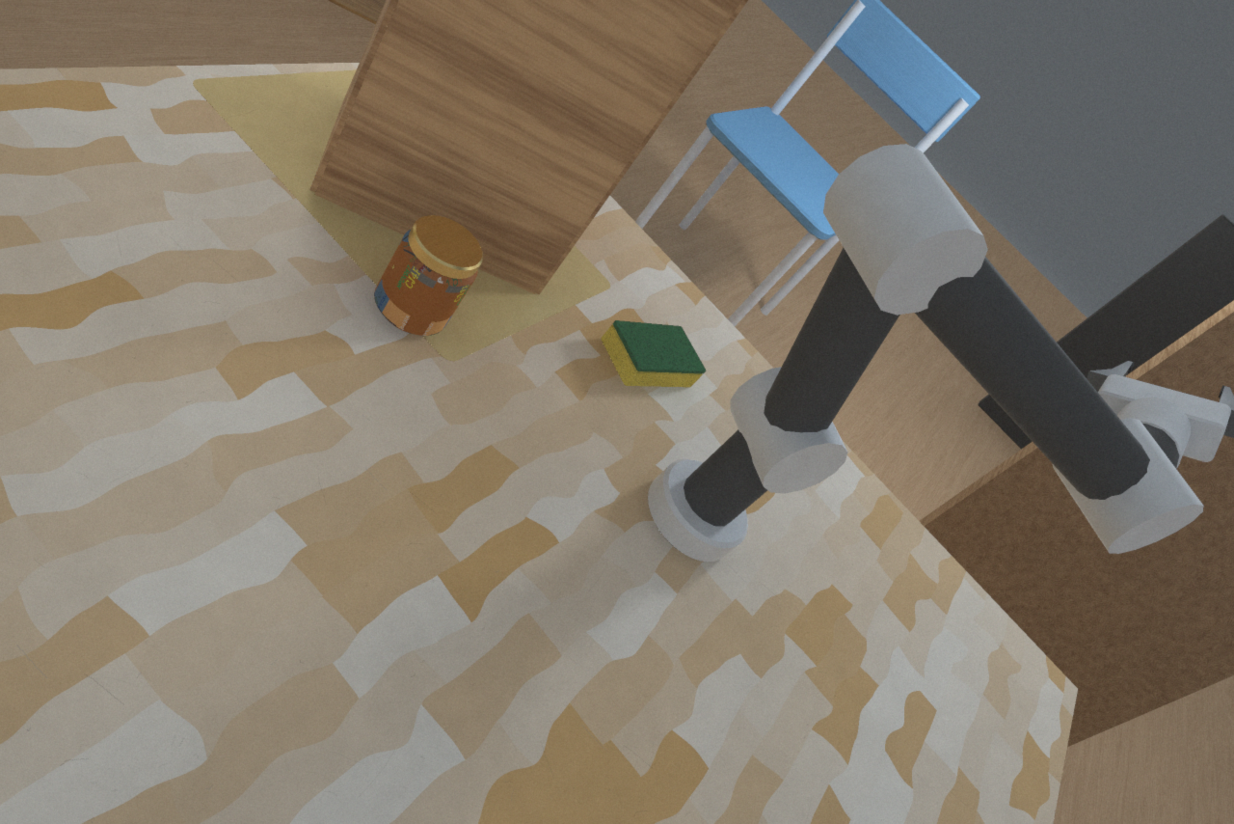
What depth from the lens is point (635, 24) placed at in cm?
77.8

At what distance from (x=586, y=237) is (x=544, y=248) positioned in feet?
0.644

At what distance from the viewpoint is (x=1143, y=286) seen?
283.0 cm

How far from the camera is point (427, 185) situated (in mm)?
888

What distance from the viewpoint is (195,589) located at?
582 millimetres

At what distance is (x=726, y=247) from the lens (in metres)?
2.885

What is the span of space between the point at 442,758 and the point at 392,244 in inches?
20.80

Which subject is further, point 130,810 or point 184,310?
point 184,310

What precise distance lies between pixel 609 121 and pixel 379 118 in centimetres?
22.0

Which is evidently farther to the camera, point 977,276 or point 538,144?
point 538,144

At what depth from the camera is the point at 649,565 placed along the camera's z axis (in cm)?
83.0

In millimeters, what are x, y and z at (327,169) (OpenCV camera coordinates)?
(-289, -242, 871)

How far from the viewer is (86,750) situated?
493mm

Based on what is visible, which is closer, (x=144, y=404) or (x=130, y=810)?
(x=130, y=810)

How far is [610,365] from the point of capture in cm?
99.3

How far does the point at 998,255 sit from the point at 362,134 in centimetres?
447.2

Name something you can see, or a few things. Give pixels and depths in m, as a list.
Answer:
- jar [428, 275]: 0.789 m

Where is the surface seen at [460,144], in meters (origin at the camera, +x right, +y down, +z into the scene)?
(-0.154, -0.262, 0.856)
